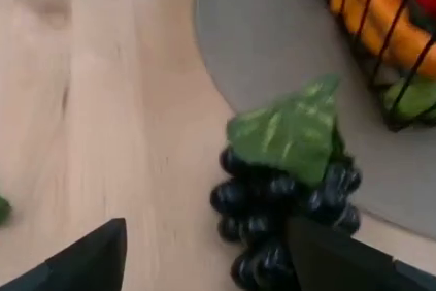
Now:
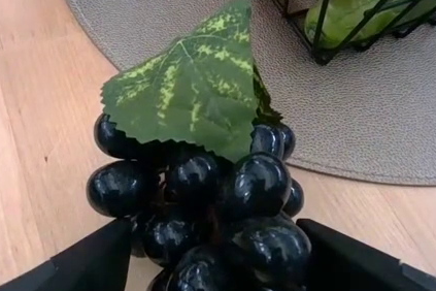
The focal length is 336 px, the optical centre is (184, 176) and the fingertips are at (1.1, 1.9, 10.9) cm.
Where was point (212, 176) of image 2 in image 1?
[292, 192]
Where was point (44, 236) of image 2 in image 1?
[159, 216]
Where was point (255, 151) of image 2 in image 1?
[327, 181]
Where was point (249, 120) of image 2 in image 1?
[325, 158]
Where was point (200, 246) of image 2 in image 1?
[279, 240]
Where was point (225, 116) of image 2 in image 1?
[308, 154]
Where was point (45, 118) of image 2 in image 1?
[171, 129]
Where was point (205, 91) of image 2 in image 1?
[296, 135]
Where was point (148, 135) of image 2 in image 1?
[254, 160]
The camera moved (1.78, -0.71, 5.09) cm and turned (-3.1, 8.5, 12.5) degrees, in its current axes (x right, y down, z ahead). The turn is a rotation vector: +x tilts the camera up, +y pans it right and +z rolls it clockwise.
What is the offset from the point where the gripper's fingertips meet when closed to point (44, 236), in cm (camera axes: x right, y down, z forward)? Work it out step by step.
Match in image 1: (159, 216)
Lens distortion: small
With the camera's turn undone = (159, 216) rotated by (3.1, -8.5, -12.5) degrees = (116, 208)
Shift in x = 116 - 44 = 72 px
Pixels from centre = 116 - 184 = -68 px
Depth = (focal length × move right - pixels from centre × move ahead) / shift = (336 × 1.78 - (-68) × 5.09) / 72 = (598.08 - (-346.12)) / 72 = 944.2 / 72 = 13.1 cm
Right of the camera = (x - centre x) × depth / focal length = (44 - 184) × 13.1 / 336 = -5.5 cm
Down from the camera = (y - centre y) × depth / focal length = (236 - 176) × 13.1 / 336 = 2.3 cm
Offset = (right, down, depth) - fingertips = (-5.5, 2.3, 13.1) - (1.1, 1.9, 10.9) = (-6.6, 0.4, 2.2) cm
Would closing now pinch that exact spot? no
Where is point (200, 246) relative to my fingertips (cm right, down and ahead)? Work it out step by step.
Match in image 1: (279, 240)
Lens distortion: small
With the camera's turn undone = (279, 240) rotated by (3.1, -8.5, -12.5) degrees = (236, 204)
Shift in y = 204 - 246 = -42 px
Pixels from centre = 204 - 176 = 28 px
Depth = (focal length × move down - pixels from centre × move ahead) / shift = (336 × (-0.71) - 28 × 5.09) / (-42) = (-238.56 - 142.52) / (-42) = -381.08 / (-42) = 9.1 cm
Right of the camera = (x - centre x) × depth / focal length = (200 - 184) × 9.1 / 336 = 0.4 cm
Down from the camera = (y - centre y) × depth / focal length = (246 - 176) × 9.1 / 336 = 1.9 cm
Offset = (right, down, depth) - fingertips = (0.4, 1.9, 9.1) - (1.1, 1.9, 10.9) = (-0.7, 0.0, -1.8) cm
Would closing now pinch that exact spot? yes
